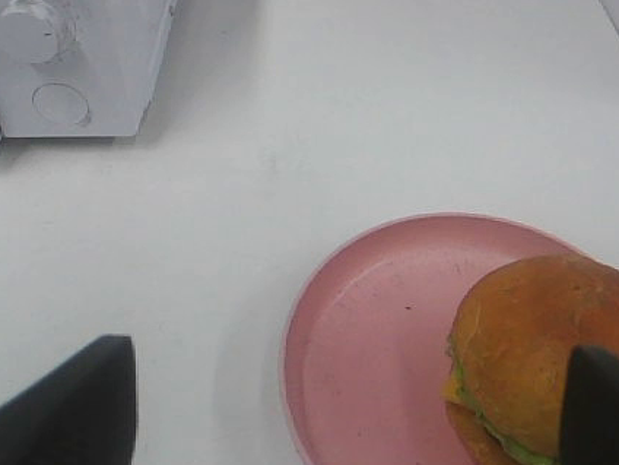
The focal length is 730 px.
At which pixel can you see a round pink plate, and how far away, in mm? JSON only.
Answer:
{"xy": [373, 376], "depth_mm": 399}

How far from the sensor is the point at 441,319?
42.2 centimetres

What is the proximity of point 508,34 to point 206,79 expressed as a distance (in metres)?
0.269

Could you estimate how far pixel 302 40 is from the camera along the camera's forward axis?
0.634m

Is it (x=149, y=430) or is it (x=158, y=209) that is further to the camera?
(x=158, y=209)

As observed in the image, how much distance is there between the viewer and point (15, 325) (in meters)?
0.440

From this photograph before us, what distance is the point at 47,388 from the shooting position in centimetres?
9.7

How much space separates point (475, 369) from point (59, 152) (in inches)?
14.05

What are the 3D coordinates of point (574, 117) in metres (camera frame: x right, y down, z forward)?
(0.207, -0.090, 0.557)

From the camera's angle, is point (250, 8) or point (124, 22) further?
point (250, 8)

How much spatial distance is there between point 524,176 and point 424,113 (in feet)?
0.318

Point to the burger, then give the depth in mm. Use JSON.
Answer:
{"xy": [526, 345], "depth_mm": 301}

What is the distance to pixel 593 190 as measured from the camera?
502 mm

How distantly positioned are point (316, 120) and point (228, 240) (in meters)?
0.135

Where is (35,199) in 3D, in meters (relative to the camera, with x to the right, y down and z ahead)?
(-0.185, -0.023, 0.510)

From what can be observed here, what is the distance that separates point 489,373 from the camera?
31.1cm

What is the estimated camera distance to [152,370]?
1.363ft

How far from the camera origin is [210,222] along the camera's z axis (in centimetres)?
48.9

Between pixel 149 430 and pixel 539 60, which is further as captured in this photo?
pixel 539 60
